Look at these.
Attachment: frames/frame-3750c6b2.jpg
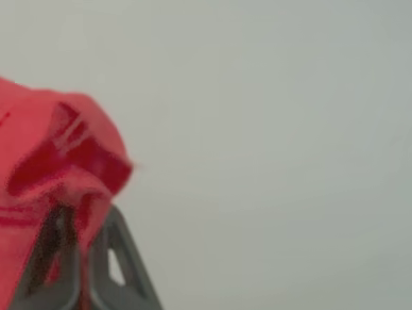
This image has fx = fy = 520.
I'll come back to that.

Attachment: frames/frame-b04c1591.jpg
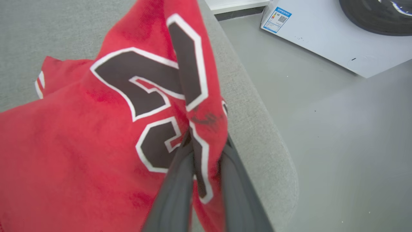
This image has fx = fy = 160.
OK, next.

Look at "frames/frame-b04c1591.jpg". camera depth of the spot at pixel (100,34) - 178 mm
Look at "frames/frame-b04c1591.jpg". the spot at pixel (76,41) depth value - 169 mm
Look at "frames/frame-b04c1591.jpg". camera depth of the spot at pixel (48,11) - 175 mm
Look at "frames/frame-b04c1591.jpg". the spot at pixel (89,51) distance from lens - 169 mm
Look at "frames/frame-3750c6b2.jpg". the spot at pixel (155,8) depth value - 354 mm
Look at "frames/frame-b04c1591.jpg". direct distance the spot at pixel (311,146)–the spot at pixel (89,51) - 722 mm
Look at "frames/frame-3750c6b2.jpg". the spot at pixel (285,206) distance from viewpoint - 360 mm
